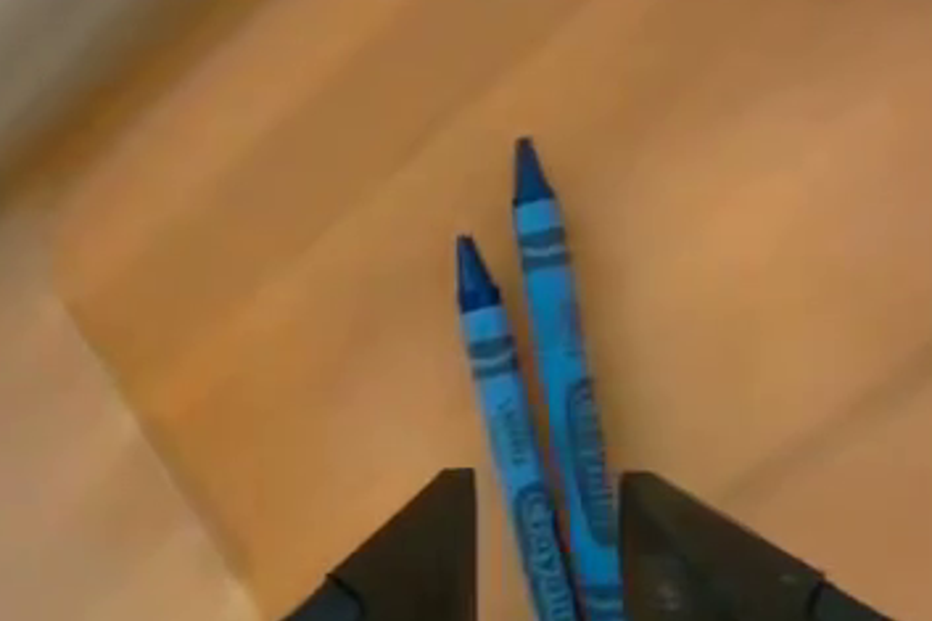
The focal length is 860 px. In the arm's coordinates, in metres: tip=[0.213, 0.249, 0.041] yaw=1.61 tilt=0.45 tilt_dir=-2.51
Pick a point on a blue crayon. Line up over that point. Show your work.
Blue crayon: at (492, 347)
Going straight down, the gripper lands at: (589, 476)
Gap right in the image: about -0.016 m
Gap up in the image: about 0.022 m
Image right, in the arm's axes = (cos(yaw), sin(yaw)) = (cos(1.61), sin(1.61)) = (-0.039, 0.999)
Image up, in the arm's axes = (-sin(yaw), cos(yaw)) = (-0.999, -0.039)
Move = gap right * image right + gap up * image up = -0.016 * (-0.039, 0.999) + 0.022 * (-0.999, -0.039) = (-0.021, -0.017) m
Target = tip + move = (0.213, 0.249) + (-0.021, -0.017) = (0.192, 0.232) m
Length of the move = sqrt((-0.021)^2 + (-0.017)^2) = 0.027 m
Lined up already (within 0.02 m)? 0.027 >= 0.02, so no
